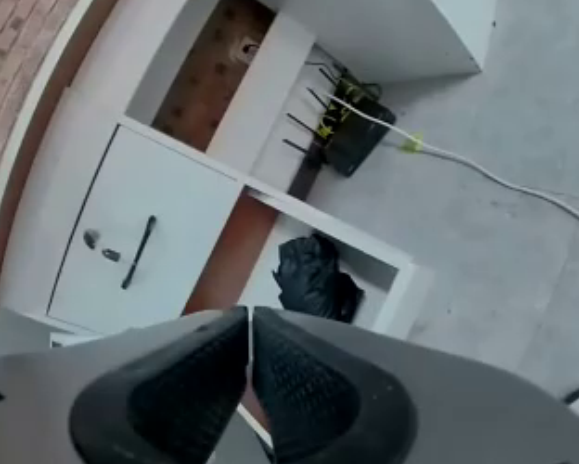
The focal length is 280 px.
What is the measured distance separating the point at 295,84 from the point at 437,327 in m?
0.803

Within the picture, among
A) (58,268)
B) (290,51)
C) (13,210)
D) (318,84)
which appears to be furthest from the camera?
(318,84)

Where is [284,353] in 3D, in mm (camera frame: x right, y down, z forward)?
(-1, 40, 92)

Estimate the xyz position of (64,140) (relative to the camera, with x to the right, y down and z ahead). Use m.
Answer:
(-0.267, -0.099, 0.254)

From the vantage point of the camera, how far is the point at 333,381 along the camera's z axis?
0.074 m

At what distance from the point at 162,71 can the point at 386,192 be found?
0.696 meters

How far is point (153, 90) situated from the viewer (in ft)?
1.991

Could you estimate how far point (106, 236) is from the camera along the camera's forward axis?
12.67 inches

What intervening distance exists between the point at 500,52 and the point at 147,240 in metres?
0.890

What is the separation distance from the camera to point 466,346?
0.494 meters

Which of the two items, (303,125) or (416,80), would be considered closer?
(416,80)

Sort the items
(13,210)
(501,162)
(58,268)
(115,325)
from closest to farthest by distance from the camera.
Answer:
(13,210), (58,268), (115,325), (501,162)

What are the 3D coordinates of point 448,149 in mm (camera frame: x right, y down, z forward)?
(400, -189, 640)

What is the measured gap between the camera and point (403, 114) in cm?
78.1

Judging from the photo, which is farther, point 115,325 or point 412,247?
point 412,247

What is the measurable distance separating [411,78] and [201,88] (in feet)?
2.232

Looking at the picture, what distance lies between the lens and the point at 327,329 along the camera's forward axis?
96 mm

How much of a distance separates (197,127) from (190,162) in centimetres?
55.8

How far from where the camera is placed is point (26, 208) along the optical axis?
25.9 cm

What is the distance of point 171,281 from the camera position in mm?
391

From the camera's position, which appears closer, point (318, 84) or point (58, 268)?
point (58, 268)

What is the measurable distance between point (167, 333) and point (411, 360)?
0.241 feet

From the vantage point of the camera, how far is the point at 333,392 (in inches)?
2.92
